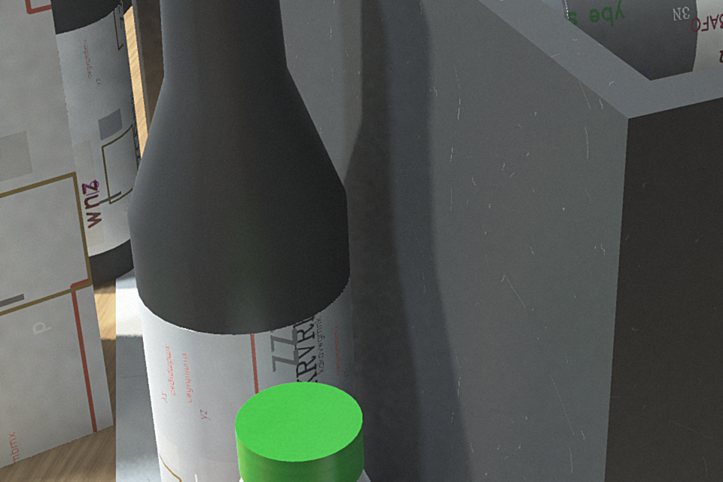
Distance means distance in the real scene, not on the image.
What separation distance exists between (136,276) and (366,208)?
66mm

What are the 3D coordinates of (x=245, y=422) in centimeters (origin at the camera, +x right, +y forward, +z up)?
(-2.7, 35.8, -4.3)

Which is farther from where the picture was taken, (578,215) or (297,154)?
(297,154)

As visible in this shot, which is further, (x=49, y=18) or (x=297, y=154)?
(x=49, y=18)

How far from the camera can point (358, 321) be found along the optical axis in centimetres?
45.3

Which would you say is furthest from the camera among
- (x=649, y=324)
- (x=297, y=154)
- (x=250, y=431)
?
(x=297, y=154)

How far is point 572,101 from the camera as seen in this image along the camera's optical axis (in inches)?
11.50

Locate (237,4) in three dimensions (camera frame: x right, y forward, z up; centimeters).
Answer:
(-3.0, 37.2, 5.8)

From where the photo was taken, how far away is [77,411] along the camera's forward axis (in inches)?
21.58

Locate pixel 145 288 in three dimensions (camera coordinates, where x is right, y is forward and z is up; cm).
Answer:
(-5.8, 41.2, -1.3)

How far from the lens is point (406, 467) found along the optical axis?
1.451ft

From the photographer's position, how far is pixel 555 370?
328 mm

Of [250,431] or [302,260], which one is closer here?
[250,431]

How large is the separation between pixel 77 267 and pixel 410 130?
0.18 metres

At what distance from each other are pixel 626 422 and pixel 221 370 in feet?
0.44

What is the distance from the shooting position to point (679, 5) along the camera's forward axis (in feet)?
1.27

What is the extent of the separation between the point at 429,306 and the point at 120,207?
0.27 metres

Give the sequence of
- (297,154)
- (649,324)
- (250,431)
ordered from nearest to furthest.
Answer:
1. (649,324)
2. (250,431)
3. (297,154)

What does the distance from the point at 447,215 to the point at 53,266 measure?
0.640 ft

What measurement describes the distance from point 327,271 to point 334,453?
0.07 metres

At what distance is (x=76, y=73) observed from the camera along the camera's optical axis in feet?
1.94

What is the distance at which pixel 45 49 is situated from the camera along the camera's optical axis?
1.572 ft

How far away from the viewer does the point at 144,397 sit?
572 mm
